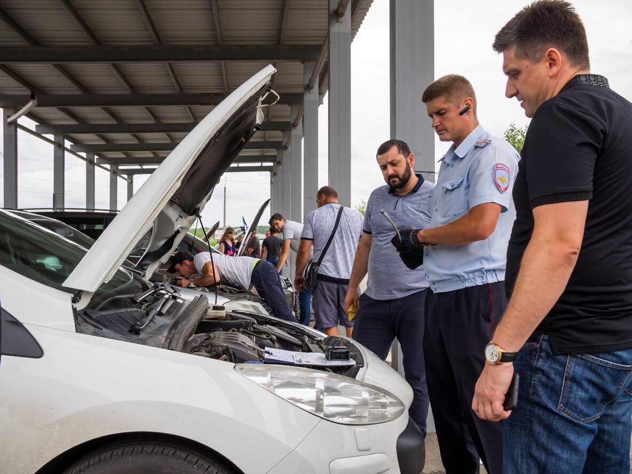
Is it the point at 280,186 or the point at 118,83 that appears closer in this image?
the point at 118,83

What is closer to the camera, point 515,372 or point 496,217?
point 515,372

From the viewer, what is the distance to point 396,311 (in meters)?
3.09

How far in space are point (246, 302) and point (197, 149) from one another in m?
2.56

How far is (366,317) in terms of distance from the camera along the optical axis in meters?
3.21

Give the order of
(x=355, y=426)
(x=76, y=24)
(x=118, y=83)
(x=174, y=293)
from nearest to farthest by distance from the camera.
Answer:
(x=355, y=426), (x=174, y=293), (x=76, y=24), (x=118, y=83)

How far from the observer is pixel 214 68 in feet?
42.3

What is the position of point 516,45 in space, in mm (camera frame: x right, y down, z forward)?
(583, -557, 1410)

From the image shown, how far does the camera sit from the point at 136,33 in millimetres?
10414

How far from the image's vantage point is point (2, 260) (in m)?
1.92

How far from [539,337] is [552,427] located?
0.23 meters

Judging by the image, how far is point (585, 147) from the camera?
4.04 feet

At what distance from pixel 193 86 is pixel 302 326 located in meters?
12.8

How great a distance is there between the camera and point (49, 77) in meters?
13.4

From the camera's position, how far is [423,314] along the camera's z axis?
300cm

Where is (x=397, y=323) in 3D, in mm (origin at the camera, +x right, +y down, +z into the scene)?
(522, 549, 3096)

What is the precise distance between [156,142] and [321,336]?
68.6ft

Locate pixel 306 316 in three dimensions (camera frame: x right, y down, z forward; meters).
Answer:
(-0.13, 1.08, 6.60)

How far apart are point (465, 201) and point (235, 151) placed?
1323 mm

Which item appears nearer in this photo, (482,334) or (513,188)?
(513,188)

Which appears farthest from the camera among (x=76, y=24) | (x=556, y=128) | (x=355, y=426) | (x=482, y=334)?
(x=76, y=24)

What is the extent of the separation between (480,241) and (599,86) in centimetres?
99

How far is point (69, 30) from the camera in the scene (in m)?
10.2
